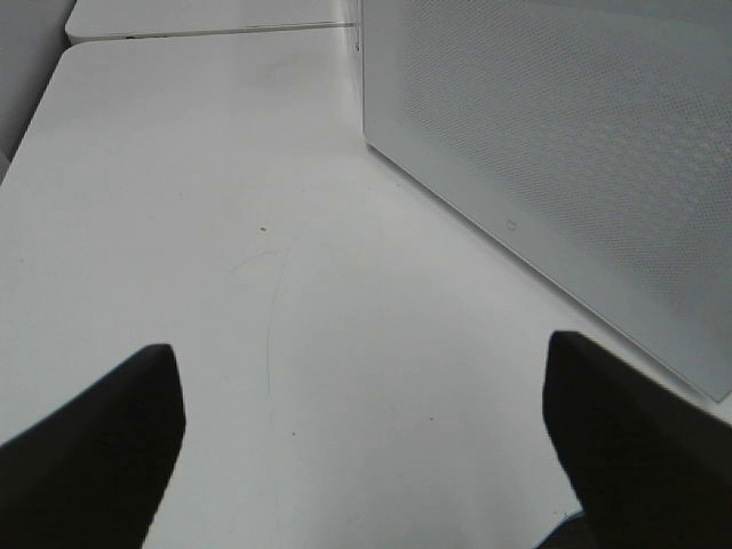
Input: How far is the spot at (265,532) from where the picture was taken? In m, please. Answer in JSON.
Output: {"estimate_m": 0.338}
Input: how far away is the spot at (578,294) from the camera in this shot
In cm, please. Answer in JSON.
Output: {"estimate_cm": 41.8}
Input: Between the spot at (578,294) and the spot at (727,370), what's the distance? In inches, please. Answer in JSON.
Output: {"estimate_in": 4.2}
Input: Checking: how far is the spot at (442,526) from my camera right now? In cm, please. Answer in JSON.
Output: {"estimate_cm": 33.8}
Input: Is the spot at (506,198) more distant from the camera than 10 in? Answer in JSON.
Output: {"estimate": true}
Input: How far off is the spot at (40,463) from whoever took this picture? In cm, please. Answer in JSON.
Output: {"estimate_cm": 7.6}
